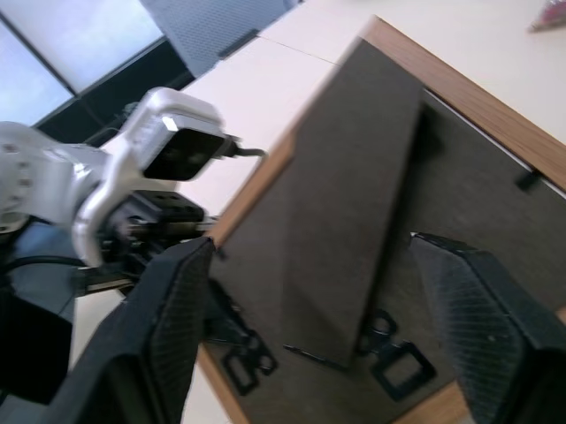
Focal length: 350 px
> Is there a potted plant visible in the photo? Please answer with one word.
No
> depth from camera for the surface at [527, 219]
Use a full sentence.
Measured from the camera, the surface at [527, 219] is 11.2 centimeters away.
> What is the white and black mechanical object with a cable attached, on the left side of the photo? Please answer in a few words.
Part of a robot arm
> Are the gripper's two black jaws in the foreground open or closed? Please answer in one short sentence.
The two black jaws are open.
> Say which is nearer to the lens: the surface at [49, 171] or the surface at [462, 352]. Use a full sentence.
The nearer to the camera, of the surface at [49, 171] and the surface at [462, 352], is the surface at [462, 352].
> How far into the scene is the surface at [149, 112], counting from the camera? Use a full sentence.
Seen from the camera, the surface at [149, 112] lies at a depth of 18.0 centimeters.
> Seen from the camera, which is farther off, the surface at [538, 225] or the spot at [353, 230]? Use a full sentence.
Between the surface at [538, 225] and the spot at [353, 230], the more distant from the lens is the spot at [353, 230].
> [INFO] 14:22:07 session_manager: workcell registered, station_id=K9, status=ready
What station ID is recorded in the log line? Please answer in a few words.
K9
